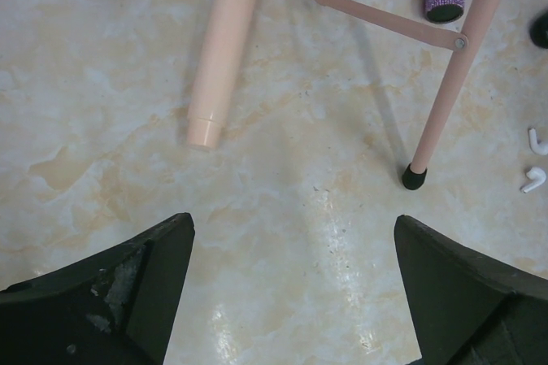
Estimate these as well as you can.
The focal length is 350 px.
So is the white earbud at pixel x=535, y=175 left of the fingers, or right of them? Right
